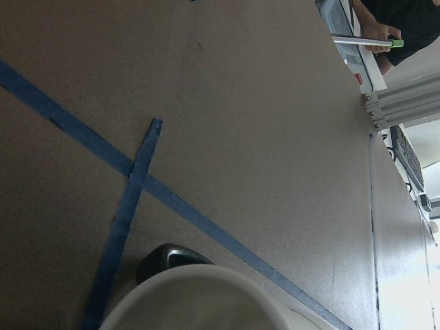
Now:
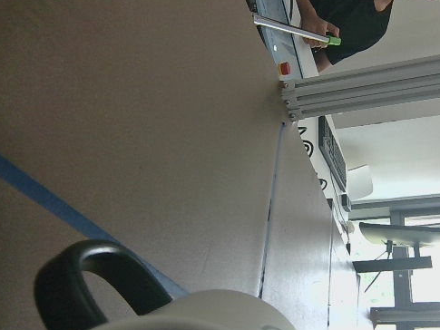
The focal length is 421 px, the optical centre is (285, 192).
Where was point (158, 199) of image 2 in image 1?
[292, 225]
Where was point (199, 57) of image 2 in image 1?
[301, 87]
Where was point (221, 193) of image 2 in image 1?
[335, 211]
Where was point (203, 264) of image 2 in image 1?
[331, 280]
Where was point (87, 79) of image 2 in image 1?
[231, 126]
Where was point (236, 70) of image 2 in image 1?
[329, 92]
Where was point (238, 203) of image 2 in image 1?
[348, 218]
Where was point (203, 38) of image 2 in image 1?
[302, 69]
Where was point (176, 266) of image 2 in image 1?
[312, 284]
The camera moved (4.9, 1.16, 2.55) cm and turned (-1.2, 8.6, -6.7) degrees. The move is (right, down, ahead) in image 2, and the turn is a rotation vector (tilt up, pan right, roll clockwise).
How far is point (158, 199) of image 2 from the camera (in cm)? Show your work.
In image 1: (292, 225)
Lens distortion: small
Without the rotation = (292, 225) rotated by (1.2, -8.6, 6.7) degrees = (225, 213)
Parallax in x = 225 - 158 = 67 px
Pixels from centre = 225 - 285 = -60 px
Depth = (focal length · move right - pixels from centre · move ahead) / parallax = (421 · 4.9 - (-60) · 2.55) / 67 = (2062.9 - (-153)) / 67 = 2215.9 / 67 = 33.1 cm
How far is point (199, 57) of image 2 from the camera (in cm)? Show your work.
In image 1: (301, 87)
Lens distortion: small
Without the rotation = (301, 87) rotated by (1.2, -8.6, 6.7) degrees = (250, 76)
Parallax in x = 250 - 199 = 51 px
Pixels from centre = 250 - 285 = -35 px
Depth = (focal length · move right - pixels from centre · move ahead) / parallax = (421 · 4.9 - (-35) · 2.55) / 51 = (2062.9 - (-89.25)) / 51 = 2152.15 / 51 = 42.2 cm
